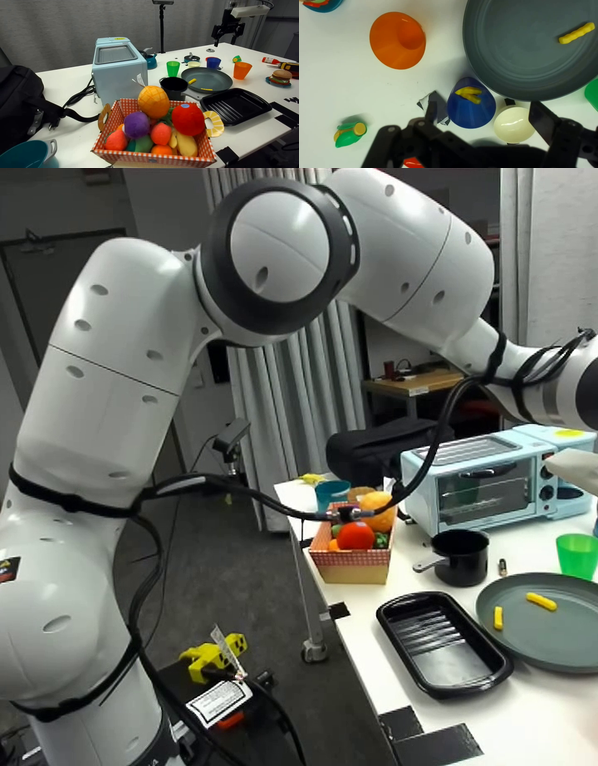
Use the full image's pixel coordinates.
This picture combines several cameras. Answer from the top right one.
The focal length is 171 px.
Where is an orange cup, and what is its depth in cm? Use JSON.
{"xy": [392, 49], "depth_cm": 28.8}
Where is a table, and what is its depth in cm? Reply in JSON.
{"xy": [362, 77], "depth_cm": 34.4}
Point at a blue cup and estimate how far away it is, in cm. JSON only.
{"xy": [471, 114], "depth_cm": 30.6}
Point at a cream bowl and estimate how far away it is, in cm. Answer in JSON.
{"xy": [513, 126], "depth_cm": 35.4}
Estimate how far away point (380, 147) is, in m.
0.091
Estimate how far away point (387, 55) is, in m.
0.267
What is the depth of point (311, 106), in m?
0.377
